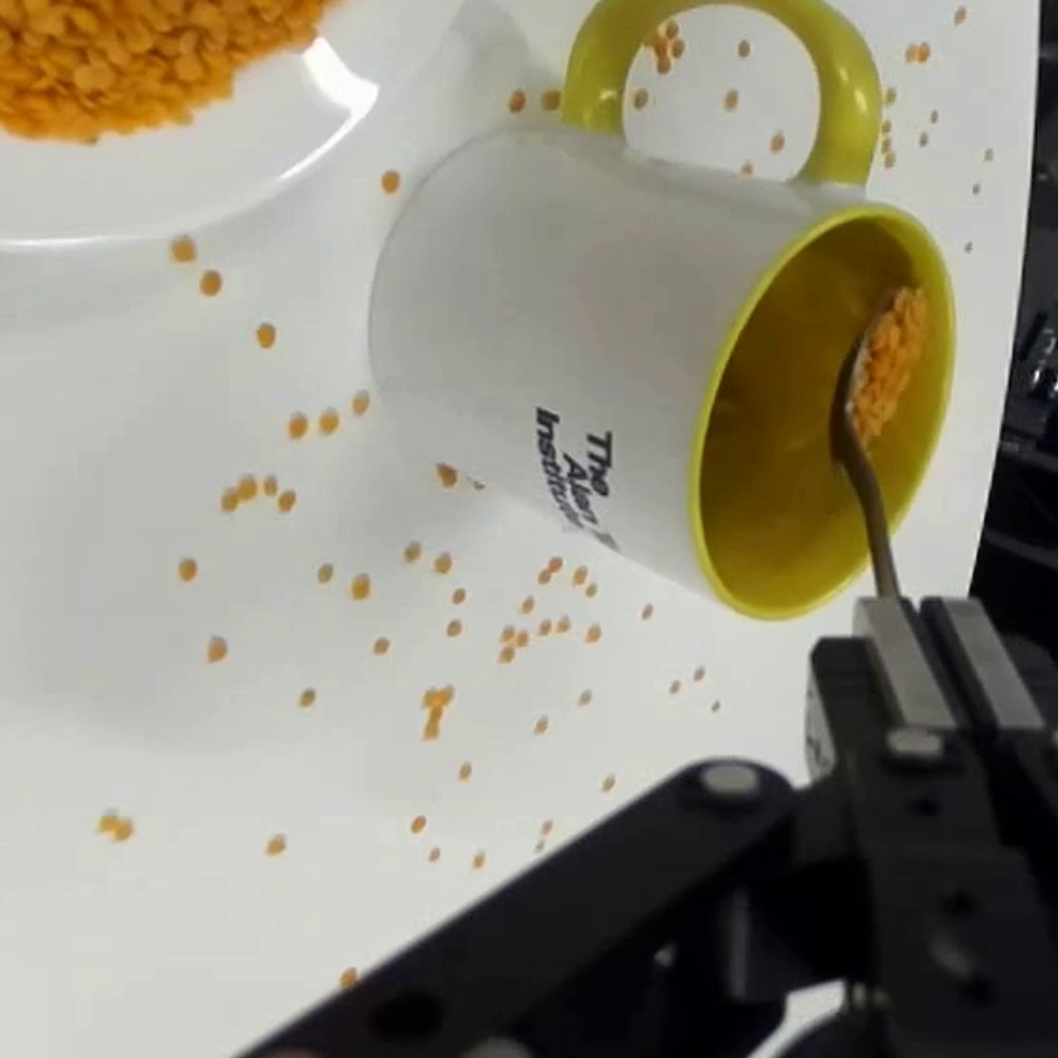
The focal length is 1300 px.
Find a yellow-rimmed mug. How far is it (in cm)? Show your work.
Position in the image: (630, 296)
Edge pixels: (573, 527), (825, 7)
Size in pixels = sqrt((825 - 573)^2 + (527 - 7)^2) = 578 px
Actual size: about 10.7 cm
Depth = focal length * actual size / size in pixels = 1300 * 10.7 / 578 = 24.1 cm
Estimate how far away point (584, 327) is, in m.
0.234
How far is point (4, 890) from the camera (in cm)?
25.6
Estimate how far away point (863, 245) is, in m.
0.251
